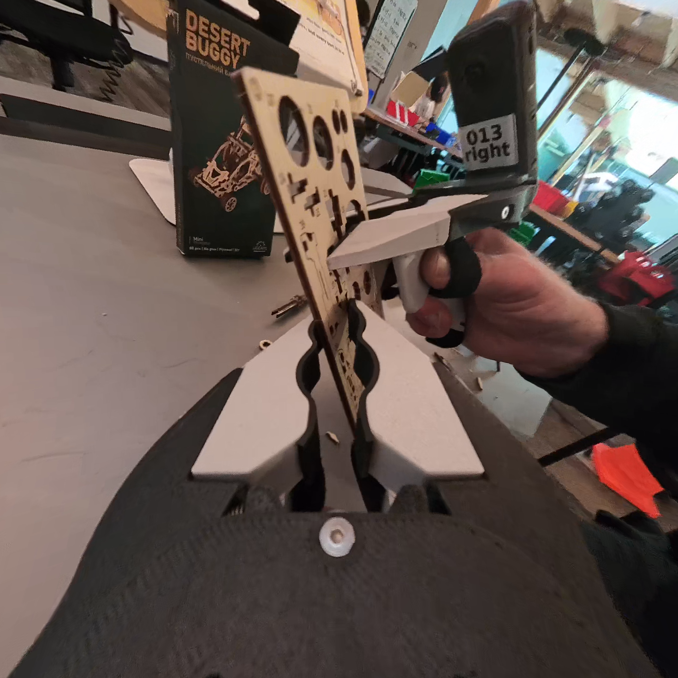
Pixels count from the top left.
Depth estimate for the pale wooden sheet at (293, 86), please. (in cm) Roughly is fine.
approx. 10 centimeters

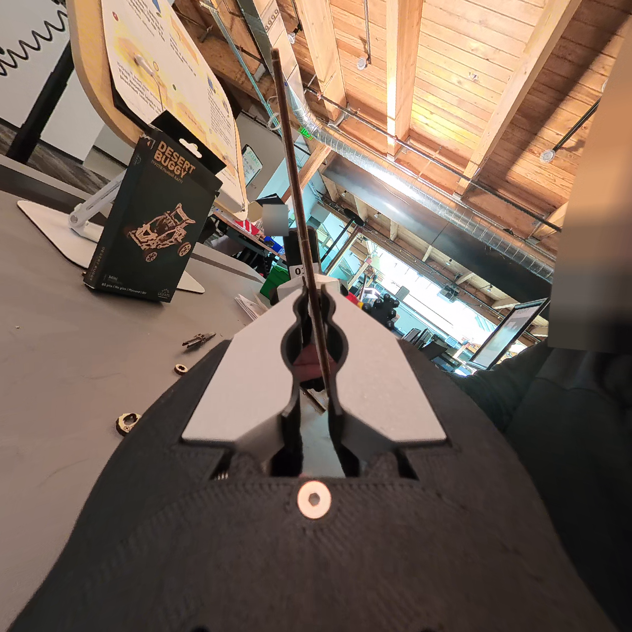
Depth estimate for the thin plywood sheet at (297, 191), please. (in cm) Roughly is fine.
approx. 13 centimeters

